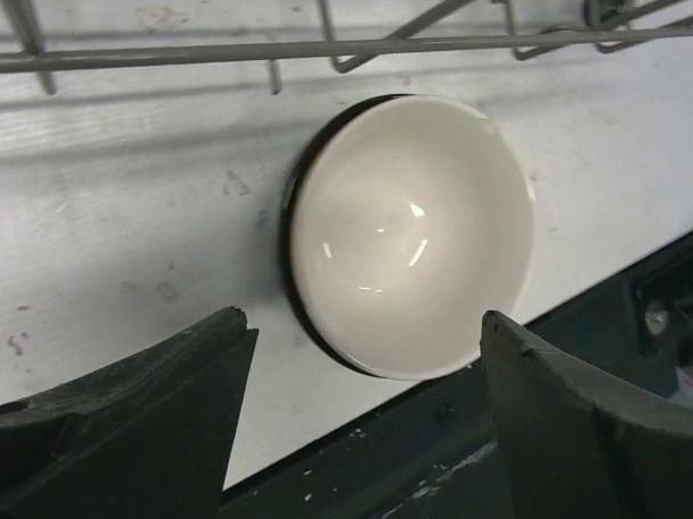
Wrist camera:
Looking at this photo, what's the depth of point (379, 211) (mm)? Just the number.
260
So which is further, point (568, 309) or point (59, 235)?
point (568, 309)
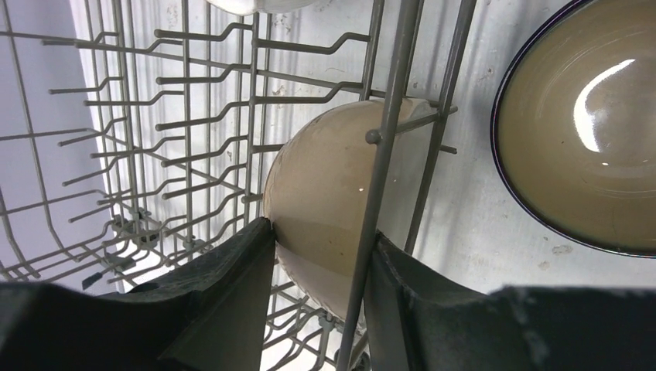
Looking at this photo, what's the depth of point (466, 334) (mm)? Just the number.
44
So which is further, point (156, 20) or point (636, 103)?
point (156, 20)
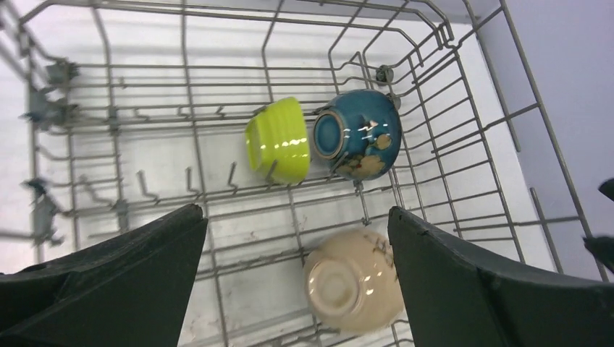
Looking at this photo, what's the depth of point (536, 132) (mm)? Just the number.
660
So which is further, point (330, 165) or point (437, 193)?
point (437, 193)
